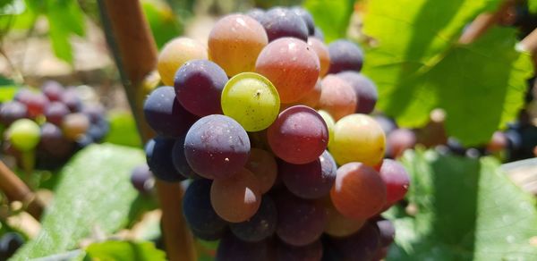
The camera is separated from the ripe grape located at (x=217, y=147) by 7.0 inches.
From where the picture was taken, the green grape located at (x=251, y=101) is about 7.2 inches away.
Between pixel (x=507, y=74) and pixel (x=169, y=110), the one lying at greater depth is pixel (x=507, y=74).
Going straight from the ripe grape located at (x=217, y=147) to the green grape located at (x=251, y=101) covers 0.5 inches.
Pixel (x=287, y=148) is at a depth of 7.4 inches.
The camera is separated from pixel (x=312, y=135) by 7.3 inches.
